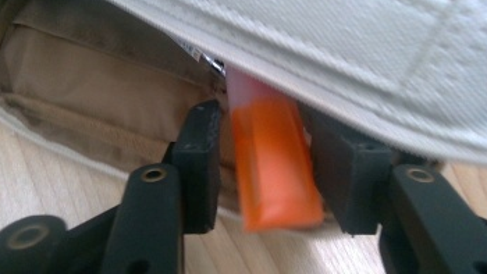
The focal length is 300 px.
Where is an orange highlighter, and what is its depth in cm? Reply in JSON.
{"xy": [280, 199], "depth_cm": 7.6}
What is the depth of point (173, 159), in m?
0.071
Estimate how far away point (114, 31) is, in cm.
14.6
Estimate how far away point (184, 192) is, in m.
0.072
